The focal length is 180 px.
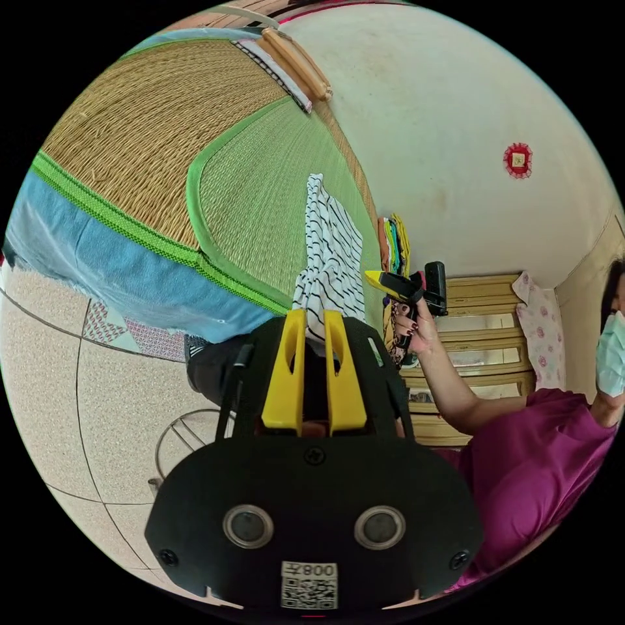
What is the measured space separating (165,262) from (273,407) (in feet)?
0.456

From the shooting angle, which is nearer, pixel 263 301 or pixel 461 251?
pixel 263 301

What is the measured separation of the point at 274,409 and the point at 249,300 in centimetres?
13.6

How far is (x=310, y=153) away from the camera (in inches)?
12.91

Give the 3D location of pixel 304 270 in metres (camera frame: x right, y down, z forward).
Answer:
(-0.016, -0.071, 0.269)

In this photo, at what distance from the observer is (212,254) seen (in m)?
0.137

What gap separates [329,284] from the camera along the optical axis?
27.9cm

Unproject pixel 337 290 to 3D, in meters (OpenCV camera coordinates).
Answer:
(0.038, -0.045, 0.300)

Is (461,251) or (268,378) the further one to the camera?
(461,251)

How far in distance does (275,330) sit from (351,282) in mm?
336

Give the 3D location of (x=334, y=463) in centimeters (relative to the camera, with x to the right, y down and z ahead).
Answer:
(0.6, 4.4, 4.5)

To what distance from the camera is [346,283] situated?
0.360 metres

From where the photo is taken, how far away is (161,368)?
45.3 cm

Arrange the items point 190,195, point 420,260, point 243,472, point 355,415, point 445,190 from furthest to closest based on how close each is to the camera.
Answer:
point 420,260, point 445,190, point 190,195, point 355,415, point 243,472

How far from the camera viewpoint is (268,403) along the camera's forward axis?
6.6 cm

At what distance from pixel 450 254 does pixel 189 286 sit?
182.7 cm

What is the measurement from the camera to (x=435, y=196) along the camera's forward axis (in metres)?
0.833

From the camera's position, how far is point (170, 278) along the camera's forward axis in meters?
0.124

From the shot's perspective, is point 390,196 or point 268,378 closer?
point 268,378

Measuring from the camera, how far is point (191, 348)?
20.29 inches

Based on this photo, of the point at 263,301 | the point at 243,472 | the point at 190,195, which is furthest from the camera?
the point at 263,301

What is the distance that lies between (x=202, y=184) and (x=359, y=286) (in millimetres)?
401

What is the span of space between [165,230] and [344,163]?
722 mm
